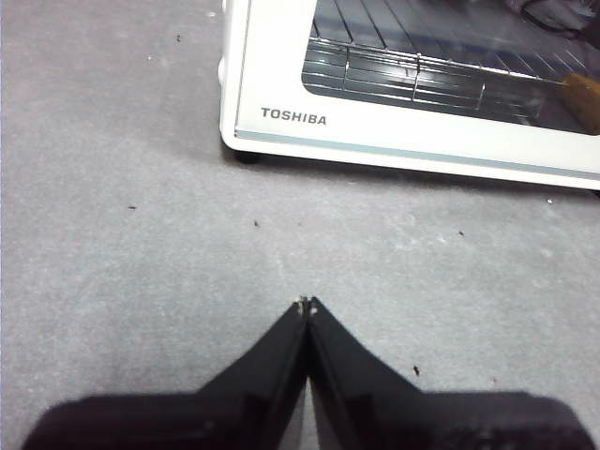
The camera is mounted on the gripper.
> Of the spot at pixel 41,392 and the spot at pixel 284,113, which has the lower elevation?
the spot at pixel 41,392
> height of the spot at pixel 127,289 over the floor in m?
0.000 m
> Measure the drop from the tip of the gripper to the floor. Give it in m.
0.078 m
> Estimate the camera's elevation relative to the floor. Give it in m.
0.182 m
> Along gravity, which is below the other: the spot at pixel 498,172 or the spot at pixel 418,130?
the spot at pixel 498,172
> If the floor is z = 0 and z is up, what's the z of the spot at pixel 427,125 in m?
0.057 m
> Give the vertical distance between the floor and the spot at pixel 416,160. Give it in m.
0.032 m
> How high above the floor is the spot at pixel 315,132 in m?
0.042 m
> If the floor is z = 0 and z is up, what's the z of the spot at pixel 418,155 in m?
0.035 m
